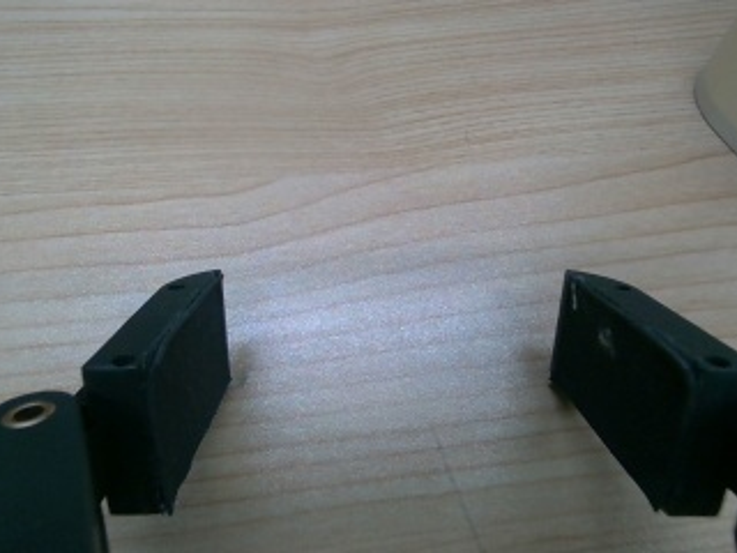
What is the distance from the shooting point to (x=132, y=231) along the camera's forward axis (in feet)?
0.39

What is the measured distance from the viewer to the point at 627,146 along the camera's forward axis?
0.463ft

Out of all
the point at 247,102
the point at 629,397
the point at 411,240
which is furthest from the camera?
the point at 247,102

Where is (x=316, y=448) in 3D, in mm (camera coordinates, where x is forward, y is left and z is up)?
(98, 10, -34)

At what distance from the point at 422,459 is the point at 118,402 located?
0.193ft

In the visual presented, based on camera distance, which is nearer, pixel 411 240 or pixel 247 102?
pixel 411 240

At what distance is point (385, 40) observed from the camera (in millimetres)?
159

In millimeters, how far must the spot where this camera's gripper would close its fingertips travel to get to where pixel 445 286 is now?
16

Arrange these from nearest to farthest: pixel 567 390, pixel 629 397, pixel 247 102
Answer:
pixel 629 397 → pixel 567 390 → pixel 247 102

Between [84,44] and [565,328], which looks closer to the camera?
[565,328]

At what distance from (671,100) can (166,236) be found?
14.7 cm

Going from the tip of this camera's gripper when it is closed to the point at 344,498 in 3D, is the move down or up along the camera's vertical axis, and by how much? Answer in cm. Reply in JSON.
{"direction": "down", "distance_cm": 3.4}

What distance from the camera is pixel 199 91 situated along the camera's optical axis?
145 millimetres

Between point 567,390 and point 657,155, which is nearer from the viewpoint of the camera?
point 567,390

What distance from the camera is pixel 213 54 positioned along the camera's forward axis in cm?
15.3

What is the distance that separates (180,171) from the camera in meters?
0.13

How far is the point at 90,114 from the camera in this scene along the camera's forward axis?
0.14 meters

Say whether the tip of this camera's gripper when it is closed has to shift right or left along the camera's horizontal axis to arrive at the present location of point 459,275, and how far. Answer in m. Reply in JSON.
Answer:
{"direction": "right", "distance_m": 0.018}

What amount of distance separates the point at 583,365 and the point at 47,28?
185 millimetres

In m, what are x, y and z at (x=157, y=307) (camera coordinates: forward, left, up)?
(0.075, 0.033, -0.005)

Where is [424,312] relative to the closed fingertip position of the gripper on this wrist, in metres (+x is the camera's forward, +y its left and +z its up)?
(0.000, -0.009, 0.000)

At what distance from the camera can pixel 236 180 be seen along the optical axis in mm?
129

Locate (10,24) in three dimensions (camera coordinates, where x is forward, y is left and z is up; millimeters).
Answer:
(157, 118, 83)

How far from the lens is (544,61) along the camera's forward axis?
157 mm

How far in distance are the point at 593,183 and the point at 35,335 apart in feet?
0.46
